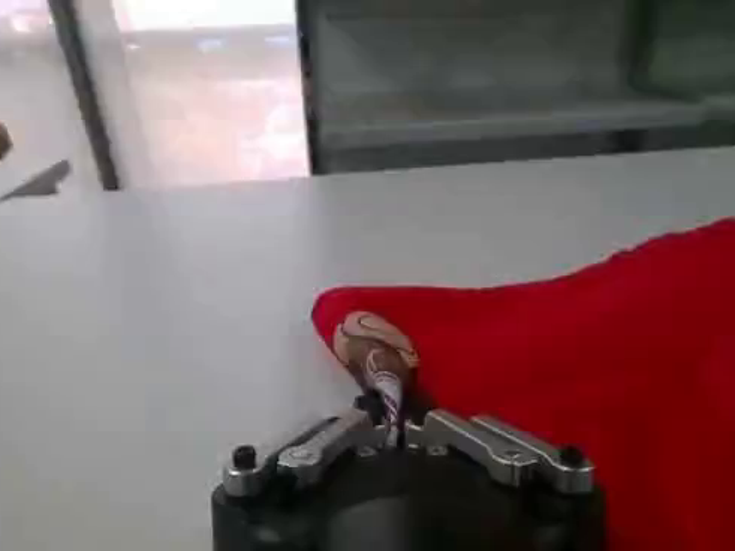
is the camera less than 20 cm away from the point at (51,258)
Reply YES or NO.
NO

Depth estimate for the point at (11,244), please.
43.5 cm

Say the depth of the T-shirt @ (630,345).
26.1 cm

From the point at (274,300), how far is the T-shirt @ (630,345)?
21.5 cm

How far is the point at (678,415) from where the picture was taken?
22.1 cm

Is the point at (78,110) less than 72 cm out from the lens? Reply YES or NO.
NO

